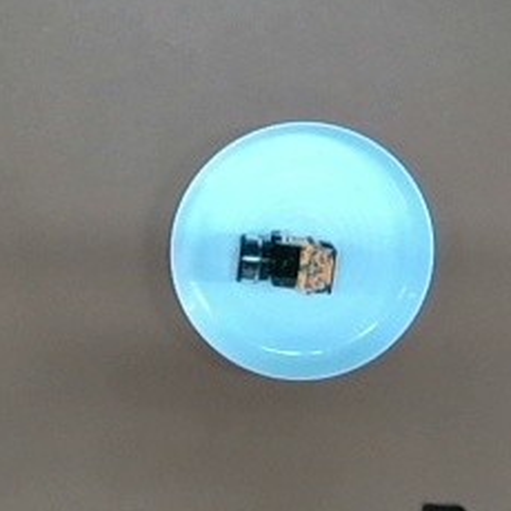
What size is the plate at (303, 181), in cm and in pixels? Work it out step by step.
Real span ≈ 18.2 cm
Edge pixels: (172, 251), (432, 251)
Span in pixels = 432 - 172 = 260 px
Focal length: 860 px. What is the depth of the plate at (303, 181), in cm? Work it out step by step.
Distance = focal length * real span / span in pixels = 860 * 18.2 / 260 = 60.2 cm
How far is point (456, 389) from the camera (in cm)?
63.7
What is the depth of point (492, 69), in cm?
60.1
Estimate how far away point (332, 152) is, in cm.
60.6
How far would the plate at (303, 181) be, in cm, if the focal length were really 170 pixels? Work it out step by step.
Distance = focal length * real span / span in pixels = 170 * 18.2 / 260 = 11.9 cm
